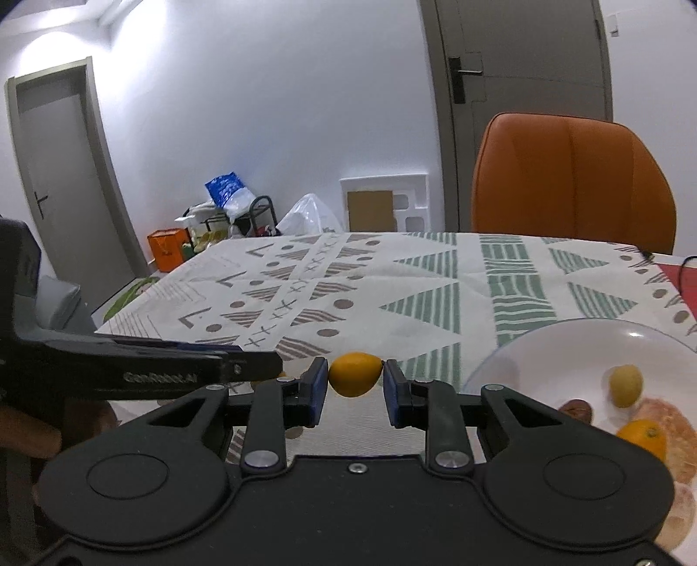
What's the range from the camera to the white bowl at column 544, row 348?
0.183 meters
Which is farther from the spot the photo was taken from, the yellow fruit at column 626, row 385 or the spot at pixel column 283, row 170?
the spot at pixel column 283, row 170
I'm checking: the small orange fruit at column 355, row 374 further than 0.052 meters from the camera?
yep
The spot at pixel column 584, row 112 — depth?
1.088 meters
Give the depth of the spot at pixel column 214, row 389 relative to the camera.
0.087 meters
